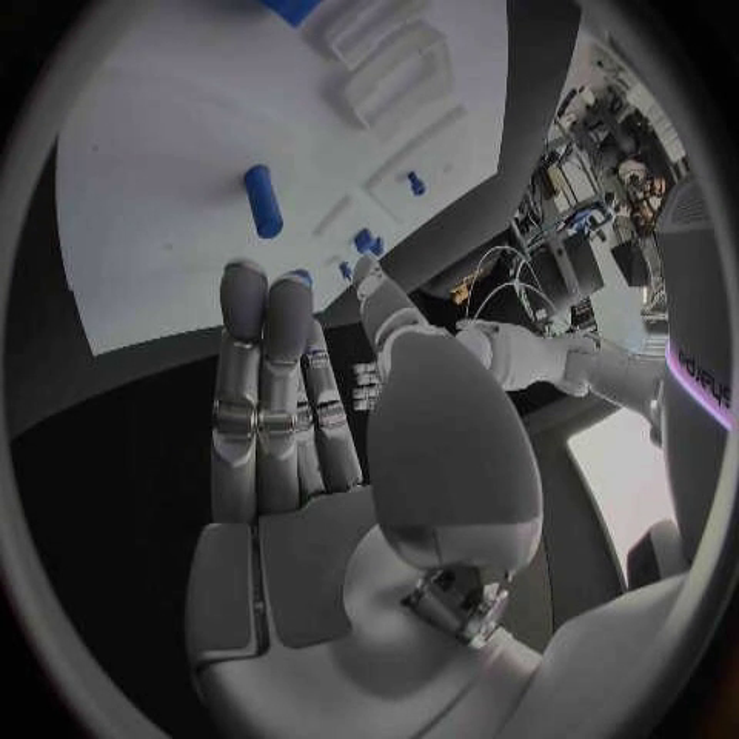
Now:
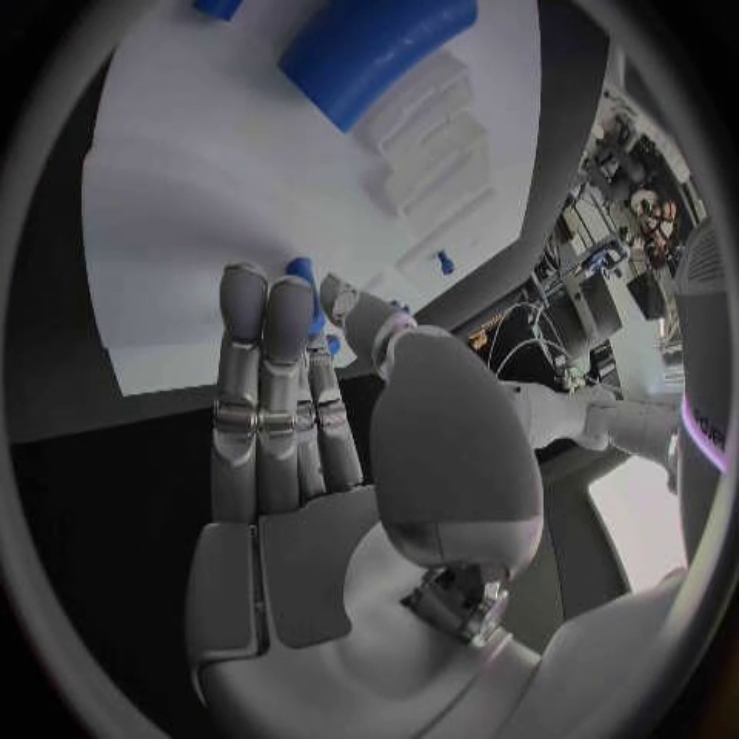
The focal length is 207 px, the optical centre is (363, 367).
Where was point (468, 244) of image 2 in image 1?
[441, 169]
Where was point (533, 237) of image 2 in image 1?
[510, 174]
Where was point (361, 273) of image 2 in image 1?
[328, 196]
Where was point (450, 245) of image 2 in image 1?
[421, 167]
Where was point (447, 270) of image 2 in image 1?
[417, 189]
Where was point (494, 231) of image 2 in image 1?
[468, 159]
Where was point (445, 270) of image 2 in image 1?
[416, 189]
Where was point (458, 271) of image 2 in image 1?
[431, 200]
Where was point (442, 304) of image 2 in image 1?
[418, 240]
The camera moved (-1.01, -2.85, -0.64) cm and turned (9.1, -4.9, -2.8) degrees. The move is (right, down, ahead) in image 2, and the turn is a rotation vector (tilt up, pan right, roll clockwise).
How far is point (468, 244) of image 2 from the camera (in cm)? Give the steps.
Match in image 1: (441, 169)
Lens distortion: too large to triangulate
Estimated depth: about 20.1 cm
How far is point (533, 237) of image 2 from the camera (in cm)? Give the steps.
Match in image 1: (510, 174)
Lens distortion: too large to triangulate
Estimated depth: about 26.4 cm
